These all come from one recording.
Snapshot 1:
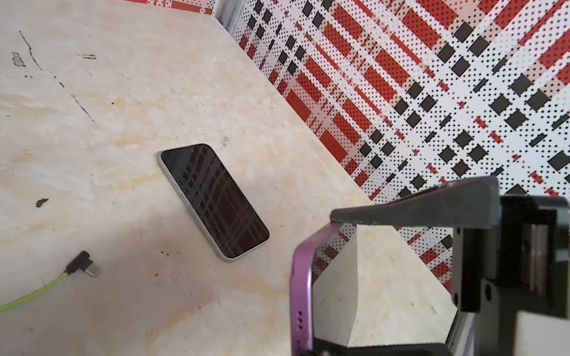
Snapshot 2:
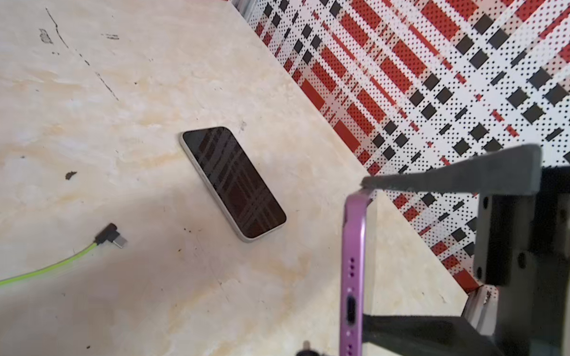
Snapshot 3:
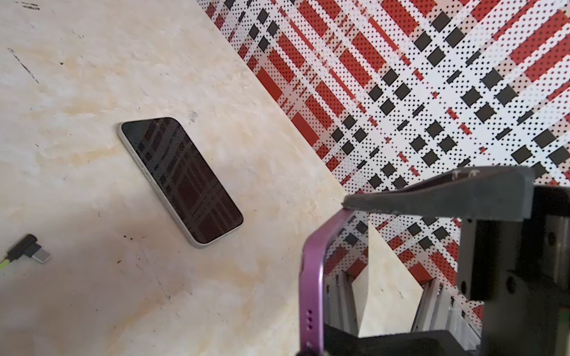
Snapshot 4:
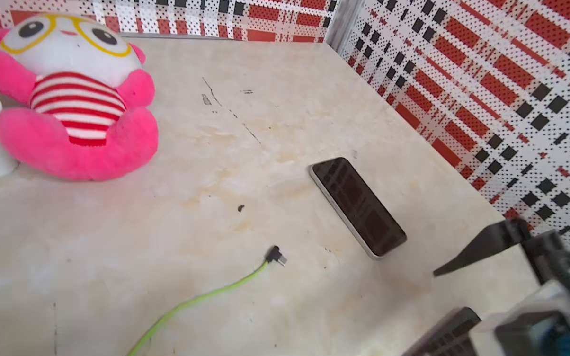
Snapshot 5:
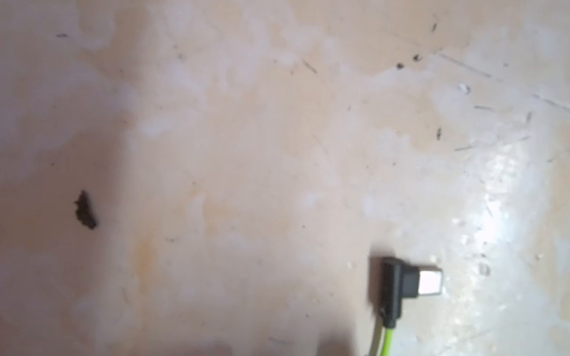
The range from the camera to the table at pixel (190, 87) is 0.102 meters.
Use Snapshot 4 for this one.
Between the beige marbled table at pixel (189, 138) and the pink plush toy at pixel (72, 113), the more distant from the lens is the beige marbled table.
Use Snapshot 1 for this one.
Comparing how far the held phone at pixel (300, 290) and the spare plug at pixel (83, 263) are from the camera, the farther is the spare plug.
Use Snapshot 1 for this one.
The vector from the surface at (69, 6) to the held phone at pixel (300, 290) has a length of 0.552 meters.
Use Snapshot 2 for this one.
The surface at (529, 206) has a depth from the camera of 0.152 meters.
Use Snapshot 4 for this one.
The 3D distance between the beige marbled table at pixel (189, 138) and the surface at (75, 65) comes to 0.131 meters.
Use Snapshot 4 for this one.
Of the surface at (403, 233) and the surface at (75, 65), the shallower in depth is the surface at (75, 65).
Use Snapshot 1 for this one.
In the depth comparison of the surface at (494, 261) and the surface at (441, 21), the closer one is the surface at (494, 261).
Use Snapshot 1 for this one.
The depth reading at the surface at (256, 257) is 0.364 meters.
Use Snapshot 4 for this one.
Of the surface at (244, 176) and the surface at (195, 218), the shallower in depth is the surface at (195, 218).
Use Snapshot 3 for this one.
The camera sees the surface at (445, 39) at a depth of 0.483 meters.
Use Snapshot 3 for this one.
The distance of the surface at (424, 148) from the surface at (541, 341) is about 0.440 meters.
